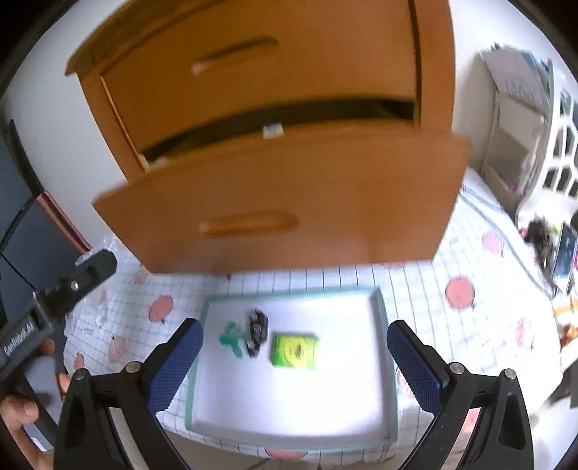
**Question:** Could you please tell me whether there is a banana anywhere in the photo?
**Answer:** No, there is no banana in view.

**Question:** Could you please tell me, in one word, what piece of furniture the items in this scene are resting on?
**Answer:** Table

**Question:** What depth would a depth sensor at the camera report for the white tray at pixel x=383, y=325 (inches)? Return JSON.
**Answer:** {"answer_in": 11.7}

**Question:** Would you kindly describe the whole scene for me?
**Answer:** A pale tray with a green rim sits on a white patterned cloth, holding a green packet, a small teal item and a small dark item. Behind it is a large brown wooden piece with handle-like shapes on its front. Black gripper parts show at the bottom, a hand is at the lower left, and assorted items are at the right.

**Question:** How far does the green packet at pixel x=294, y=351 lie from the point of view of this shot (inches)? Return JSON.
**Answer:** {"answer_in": 11.4}

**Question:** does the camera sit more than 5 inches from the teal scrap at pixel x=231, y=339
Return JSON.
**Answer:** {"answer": true}

